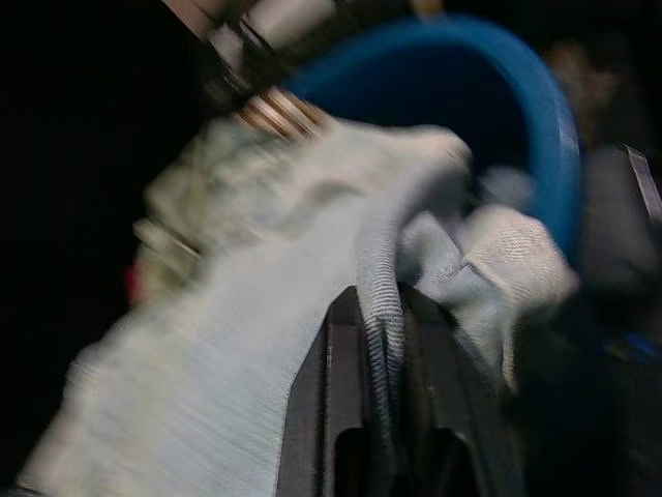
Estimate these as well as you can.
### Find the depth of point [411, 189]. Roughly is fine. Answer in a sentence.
The z-distance from the camera to point [411, 189] is 5 inches.

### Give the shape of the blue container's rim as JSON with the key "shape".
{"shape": "round"}

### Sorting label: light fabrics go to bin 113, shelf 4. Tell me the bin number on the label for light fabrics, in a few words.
Bin 113

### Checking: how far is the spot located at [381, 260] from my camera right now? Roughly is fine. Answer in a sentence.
Looking through the camera, the spot located at [381, 260] is about 4 inches away.

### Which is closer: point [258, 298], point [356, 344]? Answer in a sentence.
Looking at point [258, 298] and point [356, 344], the camera sits closer to point [356, 344].

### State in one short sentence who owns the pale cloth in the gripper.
The photo doesn't show who owns the pale cloth, so I can't tell.

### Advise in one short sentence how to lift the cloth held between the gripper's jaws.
Keep a firm grip and lift it slowly so it doesn't slip or snag on the things around it.

